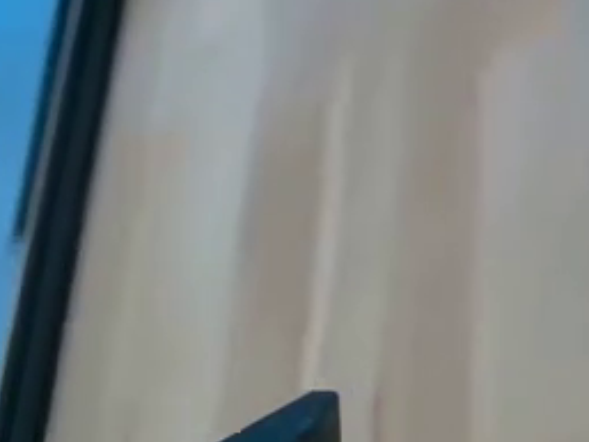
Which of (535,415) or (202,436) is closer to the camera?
(535,415)

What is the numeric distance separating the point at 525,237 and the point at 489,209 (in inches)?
1.08

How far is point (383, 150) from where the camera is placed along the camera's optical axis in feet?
1.501

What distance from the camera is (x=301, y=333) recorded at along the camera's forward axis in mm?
431

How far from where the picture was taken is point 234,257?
461mm

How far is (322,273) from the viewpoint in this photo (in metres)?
0.441

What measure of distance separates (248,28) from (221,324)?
19.7 cm

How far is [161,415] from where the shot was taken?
0.439 m

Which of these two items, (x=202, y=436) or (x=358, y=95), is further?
(x=358, y=95)

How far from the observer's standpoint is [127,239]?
0.486m

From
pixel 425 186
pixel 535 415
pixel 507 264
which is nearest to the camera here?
pixel 535 415

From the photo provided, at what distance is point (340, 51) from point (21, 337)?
25.6cm

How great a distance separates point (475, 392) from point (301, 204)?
0.155 metres

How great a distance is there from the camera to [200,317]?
453 millimetres

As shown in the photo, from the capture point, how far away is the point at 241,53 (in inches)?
20.12

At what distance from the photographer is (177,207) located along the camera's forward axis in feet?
1.588

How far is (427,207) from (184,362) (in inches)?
6.57

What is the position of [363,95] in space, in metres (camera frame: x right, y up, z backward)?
(0.045, 0.078, -0.475)

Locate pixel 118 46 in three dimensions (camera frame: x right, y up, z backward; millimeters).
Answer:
(-110, 112, -540)

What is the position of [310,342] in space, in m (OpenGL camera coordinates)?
(0.010, -0.070, -0.428)

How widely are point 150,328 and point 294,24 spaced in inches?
8.43

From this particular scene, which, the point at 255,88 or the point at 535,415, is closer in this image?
the point at 535,415

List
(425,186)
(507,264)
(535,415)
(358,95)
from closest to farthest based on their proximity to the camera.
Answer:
(535,415), (507,264), (425,186), (358,95)
